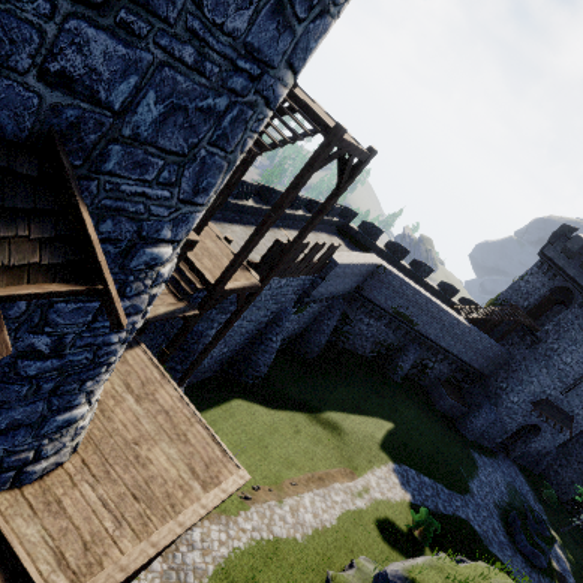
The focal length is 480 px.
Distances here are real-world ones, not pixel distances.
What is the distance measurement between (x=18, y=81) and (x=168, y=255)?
3150 millimetres

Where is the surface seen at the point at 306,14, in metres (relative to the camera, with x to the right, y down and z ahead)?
(0.14, -2.78, 5.27)

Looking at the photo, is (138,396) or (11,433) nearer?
(11,433)

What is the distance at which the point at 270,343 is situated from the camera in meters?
27.3

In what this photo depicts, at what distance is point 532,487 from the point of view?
40.7 m

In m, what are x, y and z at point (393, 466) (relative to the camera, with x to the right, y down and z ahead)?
(6.01, 10.46, 27.51)

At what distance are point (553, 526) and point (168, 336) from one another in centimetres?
3648

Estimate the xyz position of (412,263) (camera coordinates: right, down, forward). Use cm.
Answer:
(993, -209, 4033)

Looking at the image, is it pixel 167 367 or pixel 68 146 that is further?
pixel 167 367

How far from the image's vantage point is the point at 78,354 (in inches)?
256

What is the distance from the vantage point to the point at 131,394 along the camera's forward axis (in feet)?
33.7

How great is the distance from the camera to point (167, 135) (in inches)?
199

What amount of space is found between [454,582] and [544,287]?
33.5 metres

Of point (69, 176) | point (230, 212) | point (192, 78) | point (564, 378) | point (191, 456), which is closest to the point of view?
point (69, 176)

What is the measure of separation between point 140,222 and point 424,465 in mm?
29130

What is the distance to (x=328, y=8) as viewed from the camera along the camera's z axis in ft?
17.9

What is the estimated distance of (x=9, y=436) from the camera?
6722mm

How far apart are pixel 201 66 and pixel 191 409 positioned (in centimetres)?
823

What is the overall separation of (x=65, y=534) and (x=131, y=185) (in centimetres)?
558

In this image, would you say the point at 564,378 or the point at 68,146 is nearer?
the point at 68,146

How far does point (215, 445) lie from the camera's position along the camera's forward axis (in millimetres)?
10737

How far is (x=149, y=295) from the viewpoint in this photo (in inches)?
271

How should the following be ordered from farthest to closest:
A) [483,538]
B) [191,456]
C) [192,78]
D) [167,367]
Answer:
[483,538]
[167,367]
[191,456]
[192,78]
